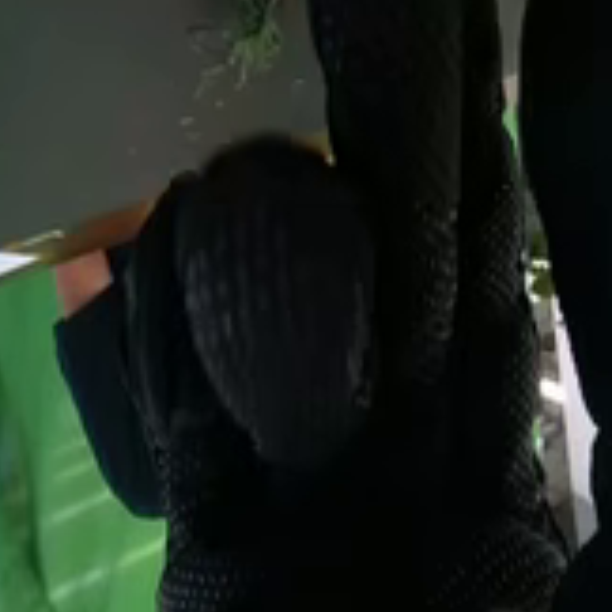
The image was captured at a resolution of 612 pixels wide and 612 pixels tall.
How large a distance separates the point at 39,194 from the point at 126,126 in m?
0.09

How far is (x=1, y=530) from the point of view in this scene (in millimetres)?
1351

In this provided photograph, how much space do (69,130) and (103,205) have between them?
0.12 m

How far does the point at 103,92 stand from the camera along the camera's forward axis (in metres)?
0.17

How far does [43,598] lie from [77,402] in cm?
83.4

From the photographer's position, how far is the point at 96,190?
10.49 inches

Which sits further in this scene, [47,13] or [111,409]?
[111,409]

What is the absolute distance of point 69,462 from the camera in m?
1.39

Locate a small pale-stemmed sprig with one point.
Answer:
[255, 35]

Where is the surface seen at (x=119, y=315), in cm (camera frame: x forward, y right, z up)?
(72.6, -29.8, -0.7)

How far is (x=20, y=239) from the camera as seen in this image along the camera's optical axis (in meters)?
0.32

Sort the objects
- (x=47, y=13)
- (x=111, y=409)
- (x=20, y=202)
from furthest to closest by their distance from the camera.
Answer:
(x=111, y=409) > (x=20, y=202) > (x=47, y=13)

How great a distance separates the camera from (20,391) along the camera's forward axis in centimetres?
136.5

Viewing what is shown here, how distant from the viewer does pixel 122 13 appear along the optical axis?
0.425ft

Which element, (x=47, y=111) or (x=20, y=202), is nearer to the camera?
(x=47, y=111)

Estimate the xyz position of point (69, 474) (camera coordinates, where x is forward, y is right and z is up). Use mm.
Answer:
(1391, -706, -283)

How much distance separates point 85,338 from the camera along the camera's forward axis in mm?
727

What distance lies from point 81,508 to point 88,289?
2.722 feet
